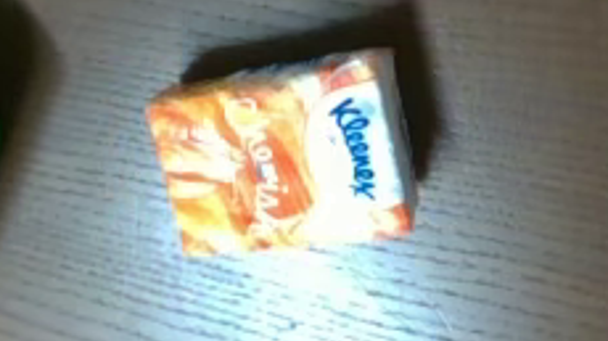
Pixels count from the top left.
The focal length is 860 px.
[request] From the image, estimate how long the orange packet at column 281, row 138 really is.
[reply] approx. 7 cm
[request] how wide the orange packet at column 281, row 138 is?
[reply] approx. 5 cm
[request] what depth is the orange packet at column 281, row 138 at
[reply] approx. 24 cm
